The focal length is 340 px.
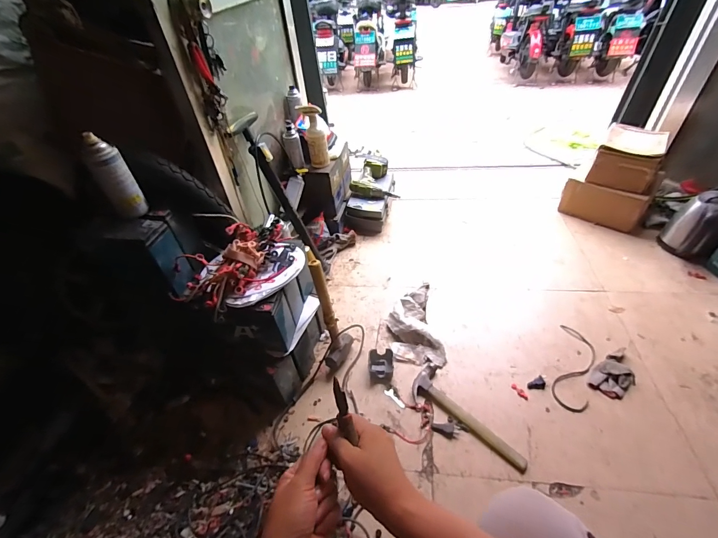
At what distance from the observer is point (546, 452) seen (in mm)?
824

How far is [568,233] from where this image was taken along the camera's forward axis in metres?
1.408

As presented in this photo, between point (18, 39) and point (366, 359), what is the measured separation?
1.278m

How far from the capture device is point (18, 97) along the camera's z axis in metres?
0.910

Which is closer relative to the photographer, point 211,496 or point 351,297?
point 211,496

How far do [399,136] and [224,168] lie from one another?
173.6cm

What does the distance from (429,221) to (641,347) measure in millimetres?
880

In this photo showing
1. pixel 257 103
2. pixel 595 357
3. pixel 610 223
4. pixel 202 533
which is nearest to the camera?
pixel 202 533

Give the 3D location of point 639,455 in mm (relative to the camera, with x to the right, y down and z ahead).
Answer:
(660, 438, 807)

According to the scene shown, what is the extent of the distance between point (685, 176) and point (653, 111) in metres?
0.312

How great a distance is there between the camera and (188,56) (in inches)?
30.94

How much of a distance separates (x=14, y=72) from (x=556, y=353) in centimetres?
166.3

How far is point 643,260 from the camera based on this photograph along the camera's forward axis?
126.4 cm

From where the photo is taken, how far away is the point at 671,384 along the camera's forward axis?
93.9 centimetres

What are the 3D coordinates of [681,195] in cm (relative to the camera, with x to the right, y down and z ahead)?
(133.0, -30.5, 141.5)

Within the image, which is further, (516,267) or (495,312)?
(516,267)

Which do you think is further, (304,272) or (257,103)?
(257,103)

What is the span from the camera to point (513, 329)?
108.7cm

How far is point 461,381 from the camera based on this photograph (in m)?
0.979

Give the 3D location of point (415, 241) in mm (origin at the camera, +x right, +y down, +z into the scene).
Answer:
(240, -118, 1460)

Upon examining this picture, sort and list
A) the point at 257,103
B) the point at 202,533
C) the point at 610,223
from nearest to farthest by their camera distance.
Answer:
the point at 202,533 → the point at 257,103 → the point at 610,223

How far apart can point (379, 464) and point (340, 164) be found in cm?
124.0

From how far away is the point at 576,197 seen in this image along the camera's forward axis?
4.673 feet
